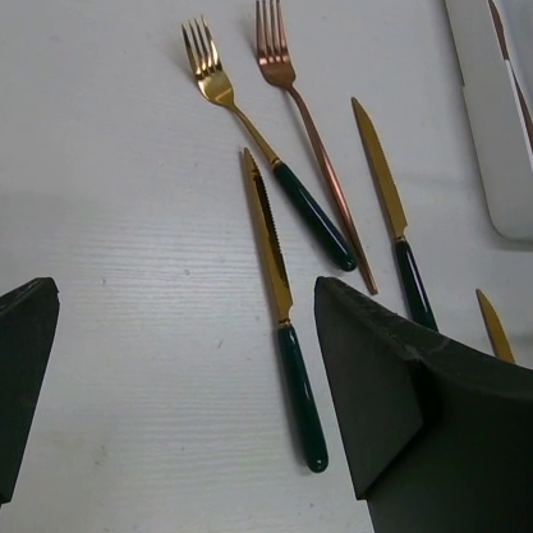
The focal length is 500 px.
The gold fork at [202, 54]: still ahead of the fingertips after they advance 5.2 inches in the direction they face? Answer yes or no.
yes
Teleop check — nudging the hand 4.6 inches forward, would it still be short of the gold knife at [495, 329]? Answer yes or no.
no
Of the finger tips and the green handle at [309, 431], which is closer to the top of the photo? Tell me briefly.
The finger tips are nearer the top of the photo than the green handle at [309, 431].
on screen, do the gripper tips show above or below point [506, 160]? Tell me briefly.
In the photo, the gripper tips are below point [506, 160].
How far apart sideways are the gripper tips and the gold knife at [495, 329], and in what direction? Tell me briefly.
Close to 8.6 inches to the right.
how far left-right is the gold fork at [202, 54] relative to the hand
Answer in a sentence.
It's 0.3 inches to the right.
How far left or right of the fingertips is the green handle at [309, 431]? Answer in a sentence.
It's 2.6 inches to the right.
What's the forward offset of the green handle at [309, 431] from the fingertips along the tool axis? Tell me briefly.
About 0.3 inches, forward only.
